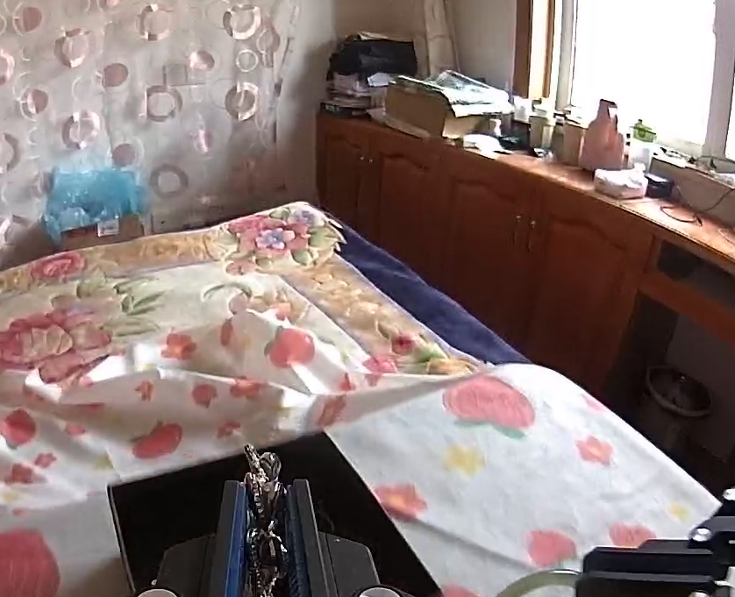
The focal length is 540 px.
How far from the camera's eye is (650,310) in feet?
4.43

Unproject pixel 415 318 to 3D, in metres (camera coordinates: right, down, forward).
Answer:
(0.098, 0.040, 1.098)

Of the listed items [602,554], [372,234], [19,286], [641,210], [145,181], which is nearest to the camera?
[602,554]

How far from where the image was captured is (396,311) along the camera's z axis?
1118 mm

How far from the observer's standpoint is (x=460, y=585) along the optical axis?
273 millimetres

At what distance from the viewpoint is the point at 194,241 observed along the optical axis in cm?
131.9

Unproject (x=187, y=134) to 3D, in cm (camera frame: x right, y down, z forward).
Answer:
(-65.9, -64.0, 190.9)

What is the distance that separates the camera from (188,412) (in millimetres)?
719

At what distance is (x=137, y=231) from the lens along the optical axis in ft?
5.65

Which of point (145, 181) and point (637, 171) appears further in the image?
point (145, 181)

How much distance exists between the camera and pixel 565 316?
1.46 m

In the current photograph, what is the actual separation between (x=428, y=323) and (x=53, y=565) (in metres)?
0.92

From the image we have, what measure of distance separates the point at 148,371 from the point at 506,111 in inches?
59.33

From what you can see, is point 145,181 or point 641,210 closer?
point 641,210

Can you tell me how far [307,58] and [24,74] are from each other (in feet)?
3.65

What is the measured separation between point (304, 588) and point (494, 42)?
214.6cm

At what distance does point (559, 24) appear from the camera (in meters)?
1.76

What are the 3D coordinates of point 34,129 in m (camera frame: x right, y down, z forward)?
(-1.127, -0.638, 1.570)

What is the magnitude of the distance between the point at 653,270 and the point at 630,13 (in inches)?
38.98

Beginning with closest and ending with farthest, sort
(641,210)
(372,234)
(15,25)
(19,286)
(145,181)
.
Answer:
(19,286), (641,210), (15,25), (145,181), (372,234)

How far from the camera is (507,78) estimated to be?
1892 mm

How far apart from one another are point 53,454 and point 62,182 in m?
1.41
